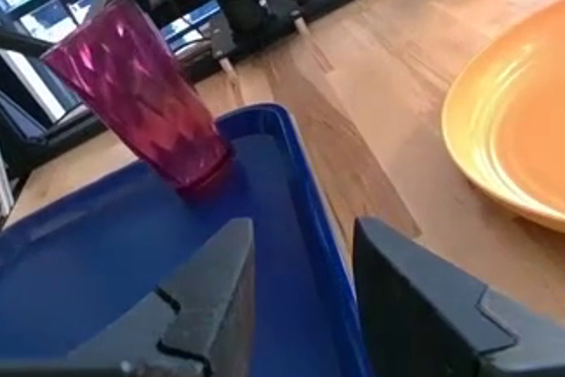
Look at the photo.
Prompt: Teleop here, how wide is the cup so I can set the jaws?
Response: To fit around the cup, the fingers should spread 71 mm.

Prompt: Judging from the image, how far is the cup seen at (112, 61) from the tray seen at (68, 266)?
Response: The estimated distance from the tray seen at (68, 266) to the cup seen at (112, 61) is 199 mm.

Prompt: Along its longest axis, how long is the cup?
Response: The true length of the cup, not its pixel size, is 168 mm.

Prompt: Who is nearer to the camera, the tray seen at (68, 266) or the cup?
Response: In the depth comparison of the tray seen at (68, 266) and the cup, the closer one is the cup.

